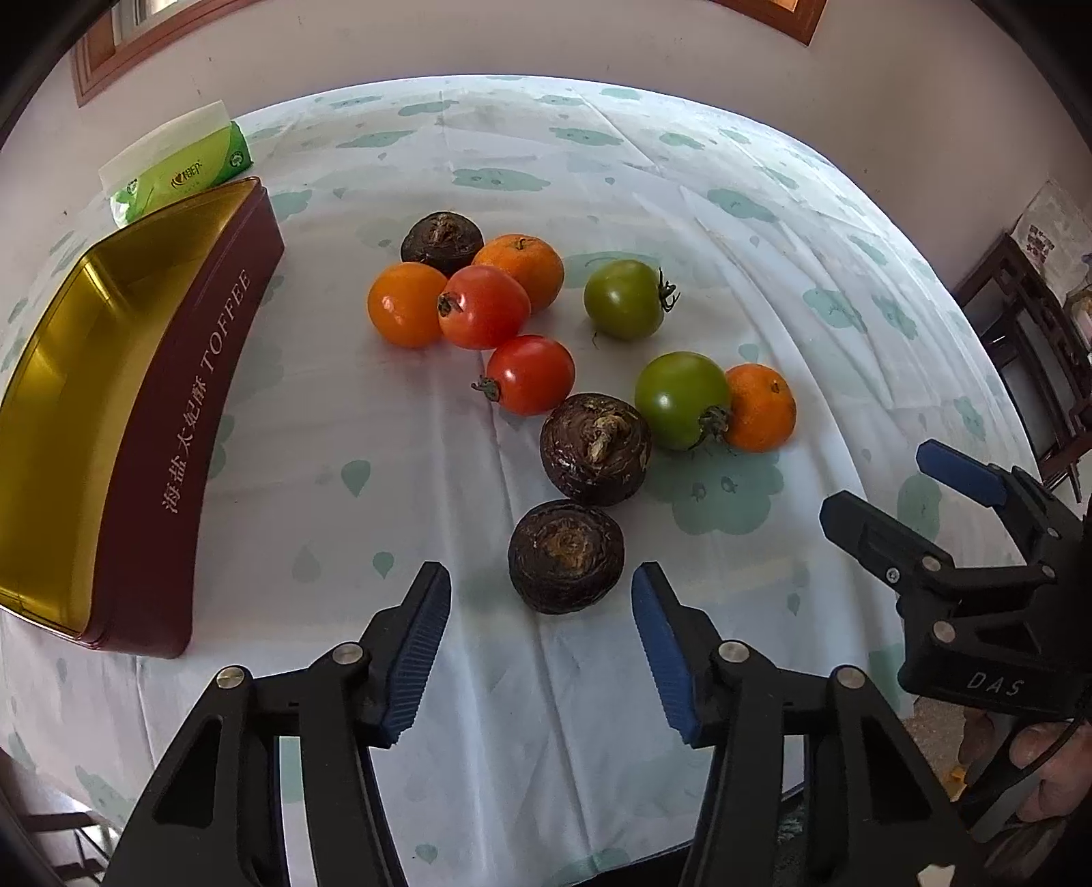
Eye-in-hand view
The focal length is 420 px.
- Do you know how wide the dark brown wrinkled fruit at 566,549 is? Round it.
- About 3cm, judging by the image.
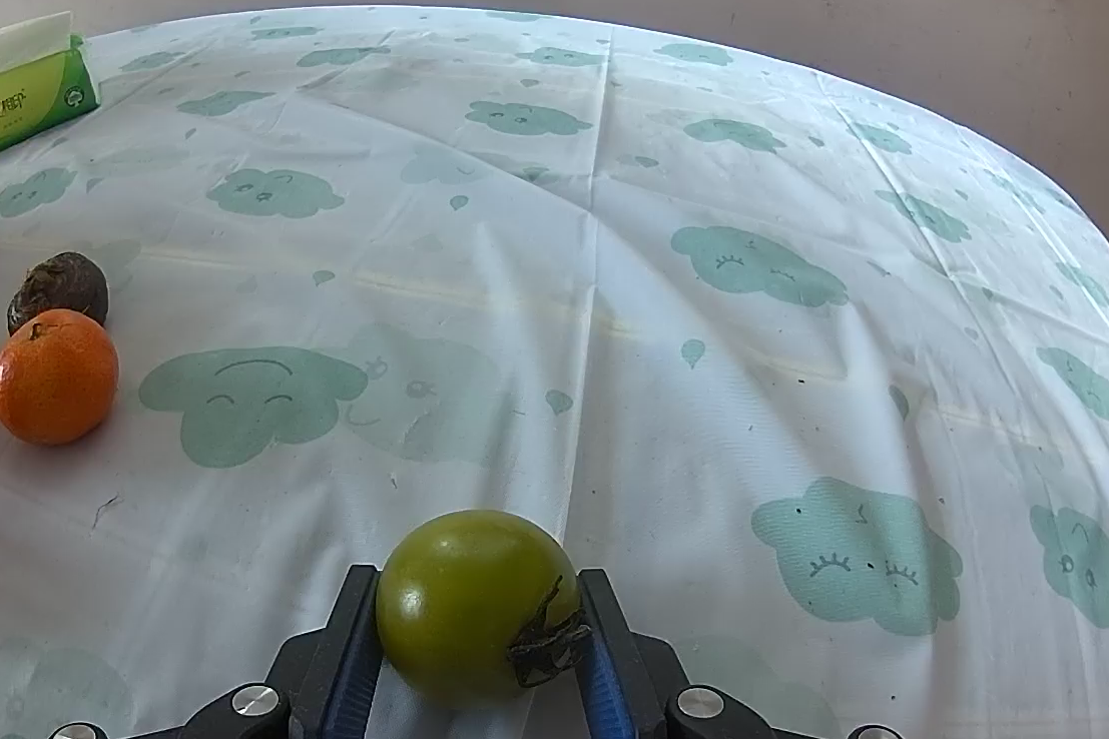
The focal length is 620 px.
- Do you know how wide the green tomato at 479,607 is? Round it.
- About 4cm, judging by the image.
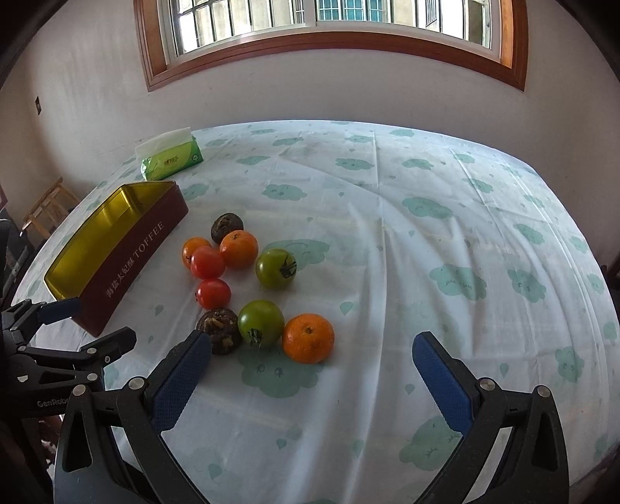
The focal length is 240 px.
- Do you know how wide the orange at 309,333 is? Round it.
- About 4cm, judging by the image.
